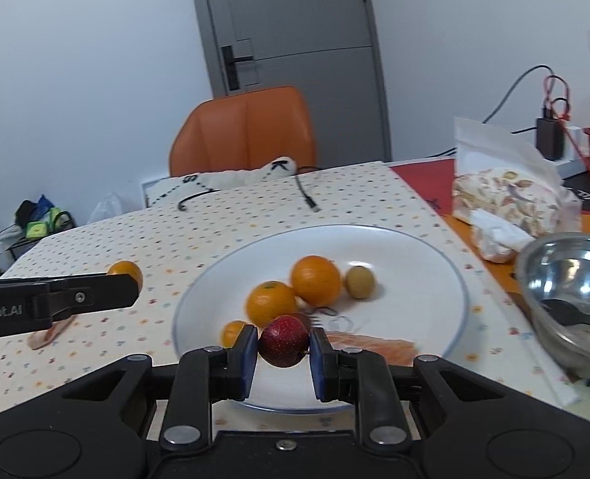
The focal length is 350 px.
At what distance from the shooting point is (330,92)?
1.718 m

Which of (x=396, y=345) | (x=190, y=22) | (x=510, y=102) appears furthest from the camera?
(x=190, y=22)

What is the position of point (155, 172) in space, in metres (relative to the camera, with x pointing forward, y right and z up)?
(1.790, -0.755, 0.369)

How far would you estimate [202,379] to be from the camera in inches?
3.00

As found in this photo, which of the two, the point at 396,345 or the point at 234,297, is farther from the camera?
the point at 234,297

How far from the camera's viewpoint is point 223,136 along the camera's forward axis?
1.034m

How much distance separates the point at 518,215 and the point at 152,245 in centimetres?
45.8

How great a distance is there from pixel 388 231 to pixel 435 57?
45.83 inches

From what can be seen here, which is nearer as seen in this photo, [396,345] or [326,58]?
[396,345]

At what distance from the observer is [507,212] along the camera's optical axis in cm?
31.3

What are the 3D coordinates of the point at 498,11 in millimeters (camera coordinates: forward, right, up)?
(694, 563, 630)

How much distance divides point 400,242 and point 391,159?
5.673 feet

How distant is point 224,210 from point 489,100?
0.877 metres

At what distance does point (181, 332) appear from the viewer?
0.757 feet

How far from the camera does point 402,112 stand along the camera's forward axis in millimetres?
1591

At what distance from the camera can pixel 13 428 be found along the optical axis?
4.3cm

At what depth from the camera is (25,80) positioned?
4.652 feet
